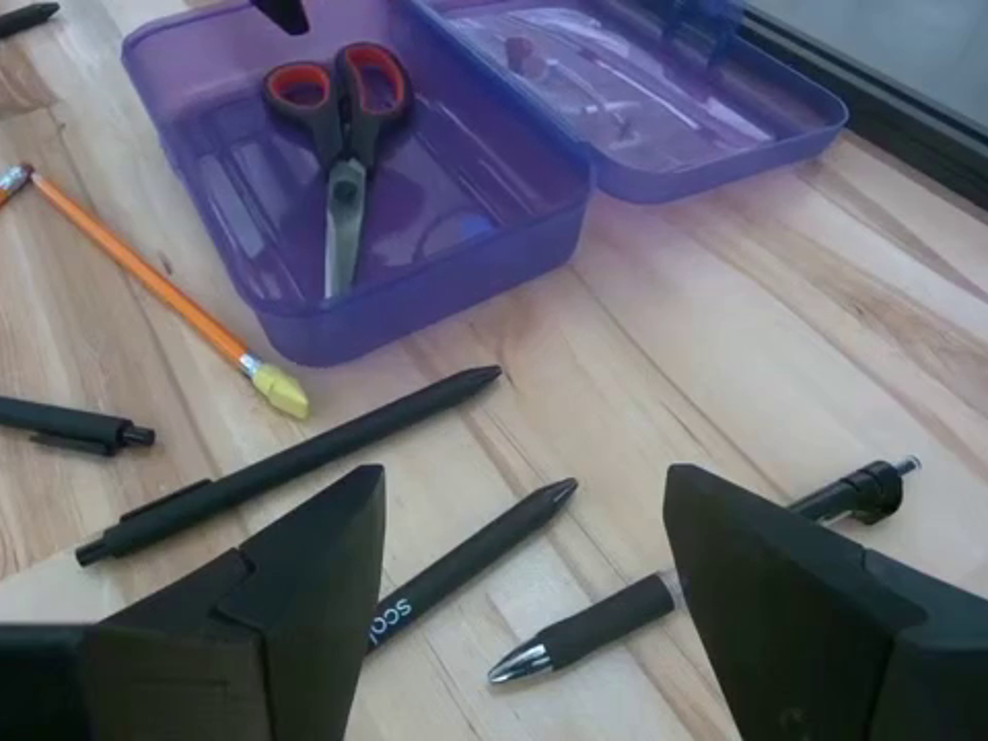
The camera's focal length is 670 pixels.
Question: Does the black pen near (517, 523) fail to be farther from the camera than the scissors near (322, 99)?
Answer: Yes

Question: If a photographer sorted just the black pen near (517, 523) and the scissors near (322, 99) into near and far layers, would the scissors near (322, 99) go in the foreground or the background?
Answer: The background

Question: If the scissors near (322, 99) is dragged toward the black pen near (517, 523), which side of the scissors near (322, 99) trails, right or left?
Answer: Left

